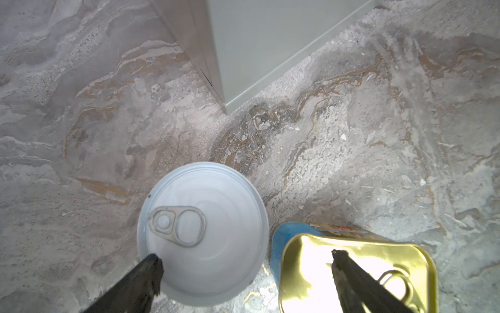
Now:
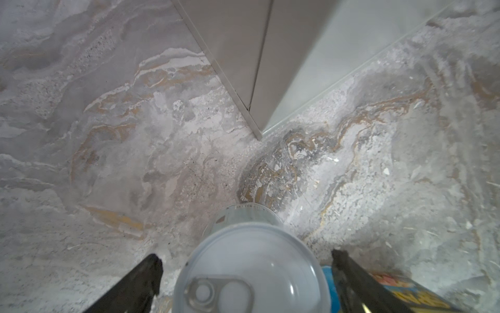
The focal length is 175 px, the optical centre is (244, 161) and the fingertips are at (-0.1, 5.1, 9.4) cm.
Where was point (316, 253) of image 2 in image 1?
[281, 211]
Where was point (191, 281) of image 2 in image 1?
[154, 211]
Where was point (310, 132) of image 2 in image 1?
[272, 106]
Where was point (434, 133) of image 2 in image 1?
[386, 101]
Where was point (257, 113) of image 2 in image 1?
[215, 84]
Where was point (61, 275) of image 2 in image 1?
[56, 238]
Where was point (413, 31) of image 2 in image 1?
[361, 11]
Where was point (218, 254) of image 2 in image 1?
[176, 190]
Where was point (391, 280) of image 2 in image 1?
[346, 229]
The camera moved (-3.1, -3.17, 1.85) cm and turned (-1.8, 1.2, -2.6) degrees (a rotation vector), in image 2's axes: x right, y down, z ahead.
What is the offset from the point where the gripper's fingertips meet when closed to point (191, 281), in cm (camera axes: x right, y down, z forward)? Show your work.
Same point in image 1: (154, 211)
Lens distortion: small
Without the rotation = (154, 211) rotated by (1.8, -1.2, 2.6) degrees = (148, 201)
Parallax in y = 201 - 281 = -80 px
Pixels from centre = 201 - 161 = 40 px
Depth = (focal length · move down - pixels from centre · move ahead) / parallax = (175 · (-3.17) - 40 · 1.85) / (-80) = (-554.75 - 74) / (-80) = -628.75 / (-80) = 7.9 cm
Right of the camera ≈ -2.4 cm
Down from the camera ≈ 5.0 cm
From the fingertips = (right, down, depth) - fingertips = (-2.4, 5.0, 7.9) - (-0.1, 5.1, 9.4) = (-2.3, -0.1, -1.5) cm
Would the fingertips close on that exact spot? maybe
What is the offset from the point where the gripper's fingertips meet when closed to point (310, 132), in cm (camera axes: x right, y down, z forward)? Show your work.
Same point in image 1: (272, 106)
Lens distortion: small
Without the rotation = (272, 106) rotated by (1.8, -1.2, 2.6) degrees = (271, 101)
Parallax in x = 271 - 310 = -39 px
Pixels from centre = 271 - 244 = 27 px
Depth = (focal length · move right - pixels from centre · move ahead) / parallax = (175 · (-3.1) - 27 · 1.85) / (-39) = (-542.5 - 49.95) / (-39) = -592.45 / (-39) = 15.2 cm
Right of the camera ≈ 5.7 cm
Down from the camera ≈ -2.3 cm
From the fingertips = (right, down, depth) - fingertips = (5.7, -2.3, 15.2) - (-0.1, 5.1, 9.4) = (5.8, -7.4, 5.8) cm
Would the fingertips close on that exact spot? no
